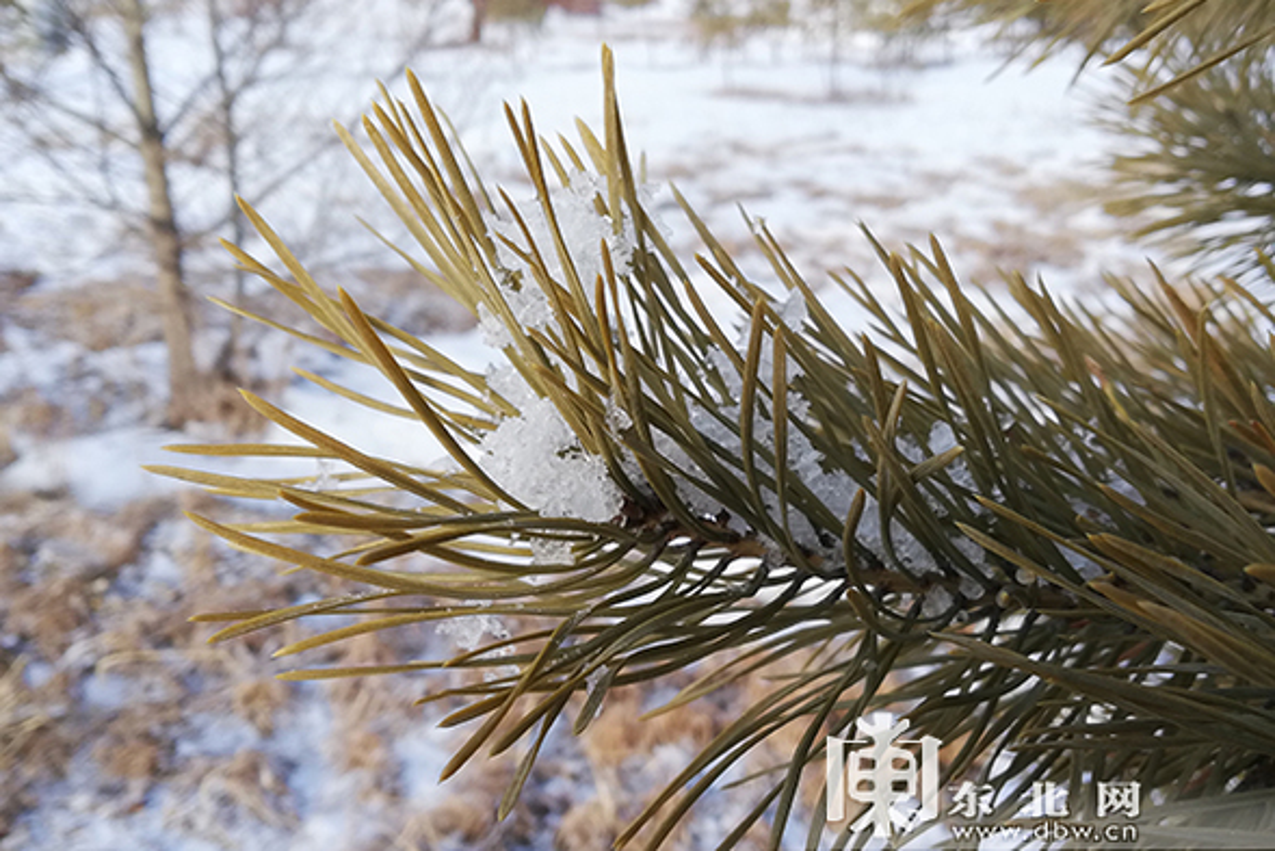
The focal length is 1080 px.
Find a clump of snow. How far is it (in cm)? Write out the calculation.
Pixel: (548, 466)
Endpoints: (496, 429), (618, 512)
Span in pixels = √((618 - 496)² + (512 - 429)²) = 148 px
Actual span ≈ 2.2 cm
Distance from the camera = focal length · actual span / span in pixels = 1080 · 2.2 / 148 = 16.1 cm
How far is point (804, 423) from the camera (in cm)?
17.6
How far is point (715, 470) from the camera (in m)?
0.160
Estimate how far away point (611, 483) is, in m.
0.161
